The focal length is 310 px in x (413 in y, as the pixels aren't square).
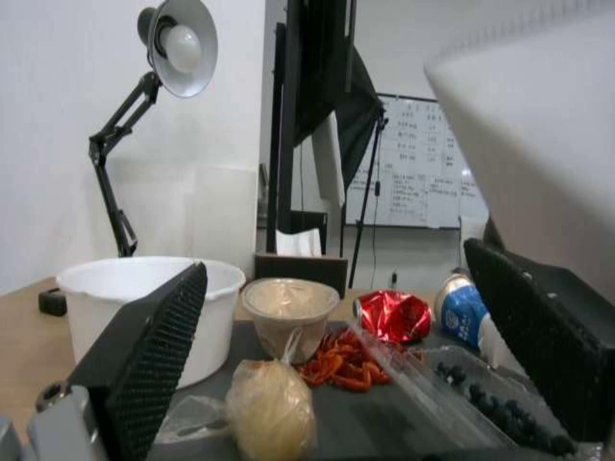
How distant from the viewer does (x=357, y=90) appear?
55.68 inches

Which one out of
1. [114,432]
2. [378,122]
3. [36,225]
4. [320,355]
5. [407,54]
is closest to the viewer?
[114,432]

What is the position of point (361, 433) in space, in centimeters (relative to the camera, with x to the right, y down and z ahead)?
(5.4, 15.1, 31.4)

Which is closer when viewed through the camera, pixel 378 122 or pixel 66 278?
pixel 66 278

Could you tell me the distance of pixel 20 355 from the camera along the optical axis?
1.348ft

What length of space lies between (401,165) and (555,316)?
9.234 feet

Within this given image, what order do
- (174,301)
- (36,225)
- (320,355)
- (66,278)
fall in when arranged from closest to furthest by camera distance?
(174,301) → (66,278) → (320,355) → (36,225)

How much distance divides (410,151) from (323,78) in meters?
2.079

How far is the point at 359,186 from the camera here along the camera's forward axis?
269.9 cm

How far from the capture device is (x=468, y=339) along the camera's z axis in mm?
543

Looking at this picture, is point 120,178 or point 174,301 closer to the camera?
point 174,301

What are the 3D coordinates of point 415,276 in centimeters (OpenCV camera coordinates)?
(109.4, 32.0, 317.6)

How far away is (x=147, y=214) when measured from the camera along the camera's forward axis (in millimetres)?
753

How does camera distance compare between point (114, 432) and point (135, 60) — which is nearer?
point (114, 432)

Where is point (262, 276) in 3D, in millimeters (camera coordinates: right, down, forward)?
(-103, 72, 708)

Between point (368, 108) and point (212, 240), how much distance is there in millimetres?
984

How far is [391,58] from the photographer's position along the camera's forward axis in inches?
105.58

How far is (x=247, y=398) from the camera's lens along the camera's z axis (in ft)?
0.848

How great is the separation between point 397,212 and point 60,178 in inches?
97.95

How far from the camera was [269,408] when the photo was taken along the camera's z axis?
258mm

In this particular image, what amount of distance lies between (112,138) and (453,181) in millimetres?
2825

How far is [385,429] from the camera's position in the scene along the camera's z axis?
321mm

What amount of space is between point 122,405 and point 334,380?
34.6 cm
